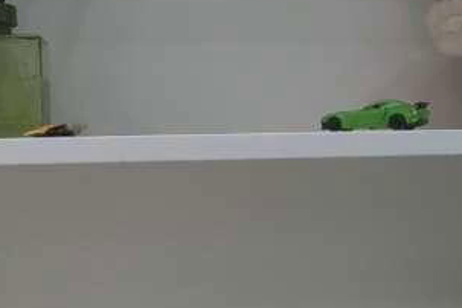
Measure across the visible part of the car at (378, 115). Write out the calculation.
True size ≈ 7.9 cm
Opposite edges: (325, 115), (430, 115)
Apparent size = 430 - 325 = 105 px
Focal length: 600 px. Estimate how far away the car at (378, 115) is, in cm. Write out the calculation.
Distance from the camera = focal length · true size / apparent size = 600 · 7.9 / 105 = 45.1 cm
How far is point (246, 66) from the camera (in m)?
0.66
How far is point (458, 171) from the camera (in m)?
0.69
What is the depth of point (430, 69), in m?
0.67
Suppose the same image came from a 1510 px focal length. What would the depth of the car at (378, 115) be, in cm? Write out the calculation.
Distance from the camera = focal length · true size / apparent size = 1510 · 7.9 / 105 = 113.6 cm
